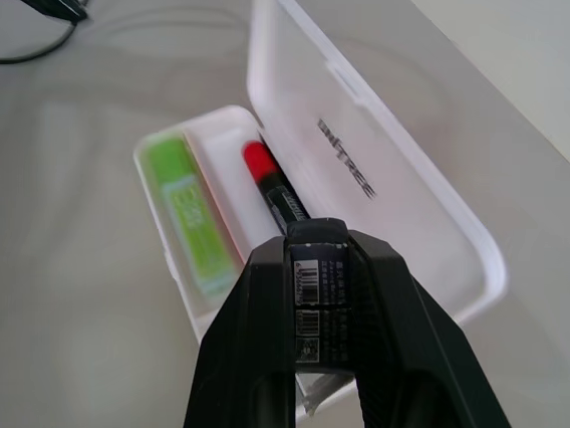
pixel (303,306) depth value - 8.3 cm
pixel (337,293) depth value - 8.3 cm
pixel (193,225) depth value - 23.0 cm
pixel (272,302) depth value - 6.5 cm
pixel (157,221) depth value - 23.8 cm
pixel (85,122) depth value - 29.1 cm
